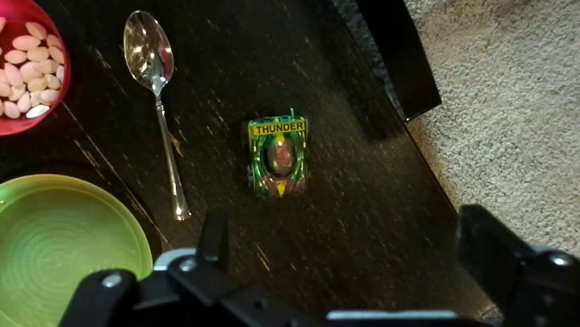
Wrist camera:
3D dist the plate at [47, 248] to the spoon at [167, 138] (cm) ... 15.8
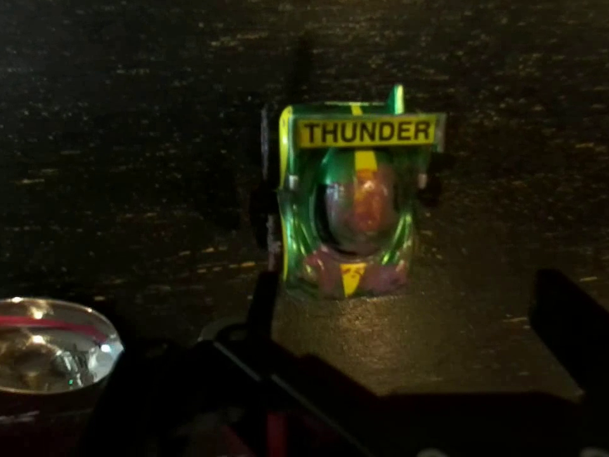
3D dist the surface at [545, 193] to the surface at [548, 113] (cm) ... 3.6
